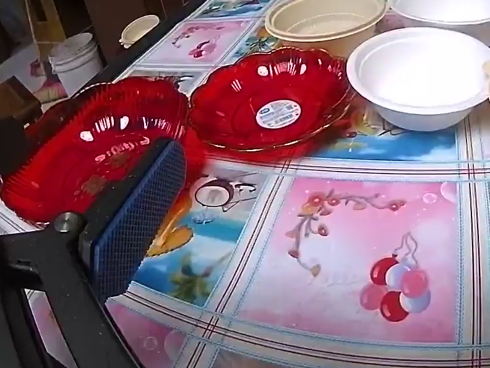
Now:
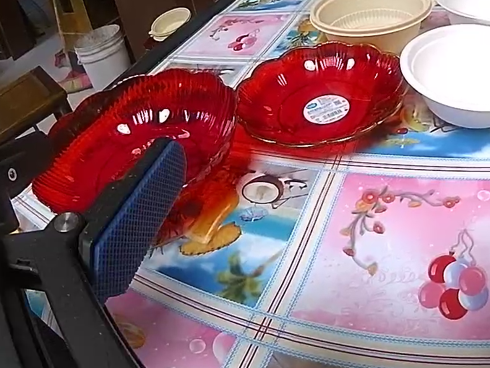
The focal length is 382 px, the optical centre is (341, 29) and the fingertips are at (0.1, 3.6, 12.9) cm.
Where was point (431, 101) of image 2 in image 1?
[376, 105]
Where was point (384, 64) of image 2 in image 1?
[335, 69]
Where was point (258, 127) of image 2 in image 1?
[212, 132]
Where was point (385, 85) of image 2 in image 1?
[336, 90]
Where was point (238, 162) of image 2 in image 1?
[192, 167]
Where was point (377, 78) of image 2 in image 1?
[329, 83]
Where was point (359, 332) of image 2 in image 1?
[302, 332]
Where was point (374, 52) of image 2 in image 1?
[326, 57]
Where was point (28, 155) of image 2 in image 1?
out of view
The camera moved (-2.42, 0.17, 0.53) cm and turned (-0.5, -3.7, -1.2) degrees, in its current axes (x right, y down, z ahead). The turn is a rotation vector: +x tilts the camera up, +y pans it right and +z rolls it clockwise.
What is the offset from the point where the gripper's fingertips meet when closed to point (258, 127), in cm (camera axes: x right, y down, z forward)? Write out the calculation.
Same point in image 1: (212, 132)
Lens distortion: too large to triangulate
Depth ~ 31.7 cm
Right of the camera ~ -7.2 cm
Down from the camera ~ 8.5 cm
From the fingertips = (right, down, depth) - fingertips = (-7.2, 8.5, 31.7) - (0.1, 3.6, 12.9) = (-7.3, 4.9, 18.8) cm
Between the fingers? no
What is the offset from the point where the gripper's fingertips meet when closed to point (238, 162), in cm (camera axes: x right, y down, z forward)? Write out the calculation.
Same point in image 1: (192, 167)
Lens distortion: too large to triangulate
Depth ~ 29.6 cm
Right of the camera ~ -8.6 cm
Down from the camera ~ 11.1 cm
From the fingertips = (right, down, depth) - fingertips = (-8.6, 11.1, 29.6) - (0.1, 3.6, 12.9) = (-8.7, 7.5, 16.7) cm
Between the fingers? no
